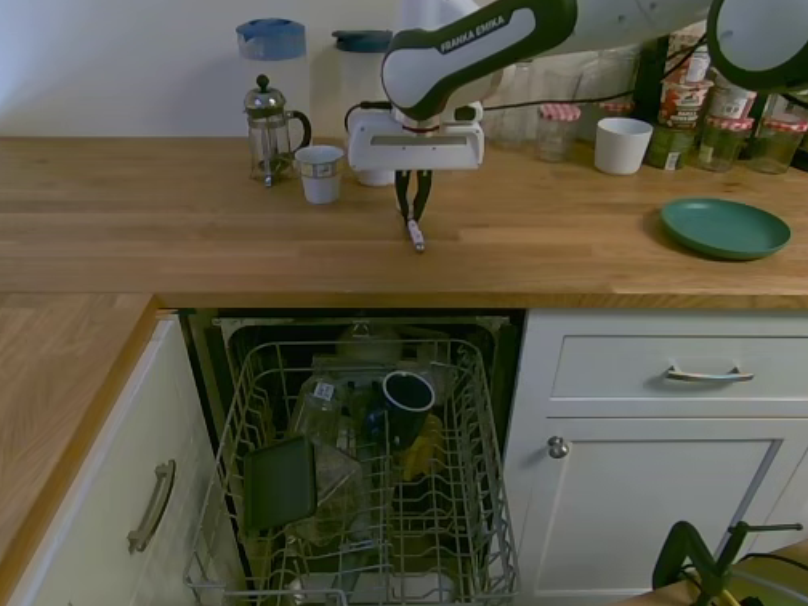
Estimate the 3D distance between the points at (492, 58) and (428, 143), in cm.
28.0
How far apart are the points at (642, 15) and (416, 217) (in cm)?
48.2
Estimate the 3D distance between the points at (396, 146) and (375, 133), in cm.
3.6
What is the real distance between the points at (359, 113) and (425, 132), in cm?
9.7
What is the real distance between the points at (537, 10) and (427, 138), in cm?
33.1
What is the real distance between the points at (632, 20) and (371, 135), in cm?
40.7
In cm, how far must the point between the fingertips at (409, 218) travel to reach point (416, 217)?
1.7
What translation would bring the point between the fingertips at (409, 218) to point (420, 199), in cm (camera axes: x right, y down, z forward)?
1.6, -2.2, -3.4
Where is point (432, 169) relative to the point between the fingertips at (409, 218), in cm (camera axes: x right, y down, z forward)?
3.1, -6.0, -6.8
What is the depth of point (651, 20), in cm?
57.7
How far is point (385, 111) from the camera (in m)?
0.90
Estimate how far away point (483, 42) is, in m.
0.65
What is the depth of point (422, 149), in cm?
92.8
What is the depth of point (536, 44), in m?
0.62
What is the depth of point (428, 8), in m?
0.78
